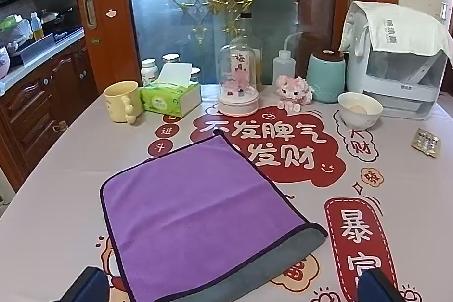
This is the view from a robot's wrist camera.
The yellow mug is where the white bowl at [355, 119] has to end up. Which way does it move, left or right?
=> left
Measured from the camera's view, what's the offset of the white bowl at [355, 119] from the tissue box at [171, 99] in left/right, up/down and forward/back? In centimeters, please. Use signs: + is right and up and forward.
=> (+44.5, -5.6, -5.6)
